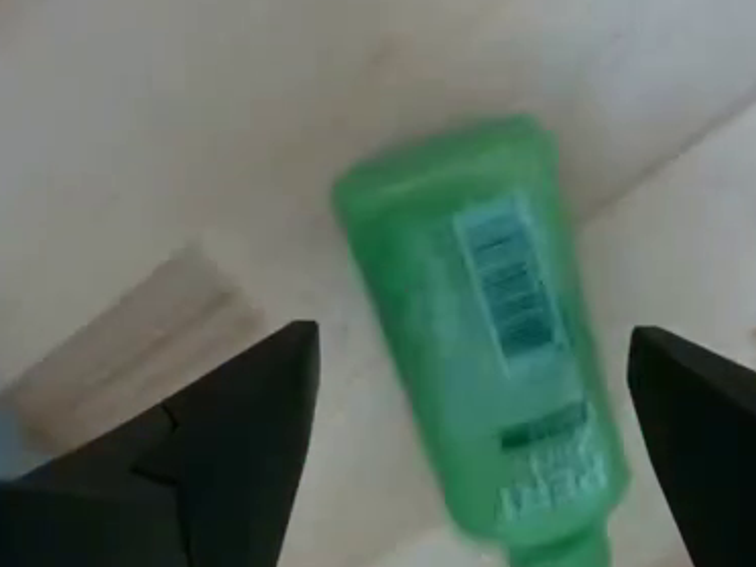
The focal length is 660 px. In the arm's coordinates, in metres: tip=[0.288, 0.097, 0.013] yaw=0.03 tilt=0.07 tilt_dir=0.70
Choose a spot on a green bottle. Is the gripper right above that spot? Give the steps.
Green bottle: pixel (450, 214)
Where the gripper would land: (479, 351)
Gap right in the picture ~ -0.005 m
Gap up in the picture ~ 0.023 m
Picture right, in the arm's axes = (cos(yaw), sin(yaw)) = (cos(0.03), sin(0.03)) = (1.000, 0.030)
Picture up, in the arm's axes = (-sin(yaw), cos(yaw)) = (-0.030, 1.000)
Move = gap right * picture right + gap up * picture up = -0.005 * (1.000, 0.030) + 0.023 * (-0.030, 1.000) = (-0.006, 0.023) m
Goal = tip + move = (0.288, 0.097) + (-0.006, 0.023) = (0.282, 0.120) m
Length of the move = sqrt((-0.006)**2 + 0.023**2) = 0.024 m
Lined up (within 0.02 m)? 0.024 >= 0.02, so no
